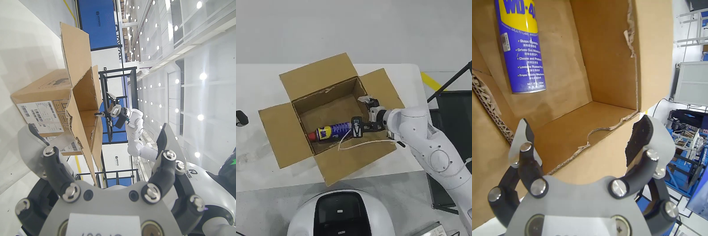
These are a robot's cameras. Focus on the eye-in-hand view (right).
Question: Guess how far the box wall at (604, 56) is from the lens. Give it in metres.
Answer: Estimated at 0.223 m.

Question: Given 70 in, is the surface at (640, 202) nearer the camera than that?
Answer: No

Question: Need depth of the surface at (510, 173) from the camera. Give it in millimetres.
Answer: It's 79 mm away.

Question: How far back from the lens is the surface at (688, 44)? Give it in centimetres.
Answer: It's 230.4 cm away.

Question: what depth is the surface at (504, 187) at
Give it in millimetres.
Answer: That's 68 mm.

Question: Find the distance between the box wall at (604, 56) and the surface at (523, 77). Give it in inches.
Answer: Roughly 6.5 in in a straight line.

